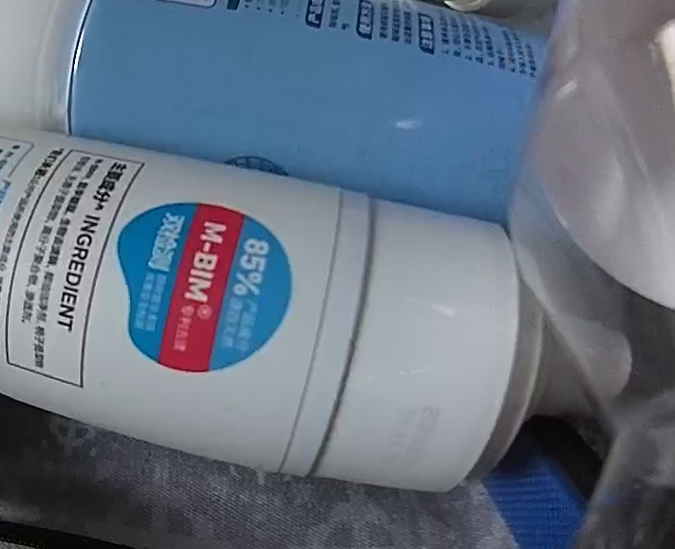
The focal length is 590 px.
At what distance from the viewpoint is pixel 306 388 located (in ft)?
0.229

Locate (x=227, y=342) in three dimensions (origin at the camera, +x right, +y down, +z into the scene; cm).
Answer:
(-1.3, 0.8, 6.8)

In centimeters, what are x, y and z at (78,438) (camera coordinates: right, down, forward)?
(-4.9, 3.3, 10.2)

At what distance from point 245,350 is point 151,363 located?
0.012 m

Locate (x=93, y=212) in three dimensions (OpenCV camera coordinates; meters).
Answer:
(-0.030, -0.007, 0.067)

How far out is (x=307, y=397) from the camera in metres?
0.070

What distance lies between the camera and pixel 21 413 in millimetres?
101

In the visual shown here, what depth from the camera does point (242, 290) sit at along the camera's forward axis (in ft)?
0.223

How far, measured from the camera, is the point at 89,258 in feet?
0.216

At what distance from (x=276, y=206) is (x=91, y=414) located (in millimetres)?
38

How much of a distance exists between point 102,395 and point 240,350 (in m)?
0.020

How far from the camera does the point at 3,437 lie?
99 millimetres

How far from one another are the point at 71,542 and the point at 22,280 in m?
0.057

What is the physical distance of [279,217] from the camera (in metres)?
0.072

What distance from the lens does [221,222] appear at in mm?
70

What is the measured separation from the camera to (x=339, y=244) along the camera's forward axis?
0.238ft
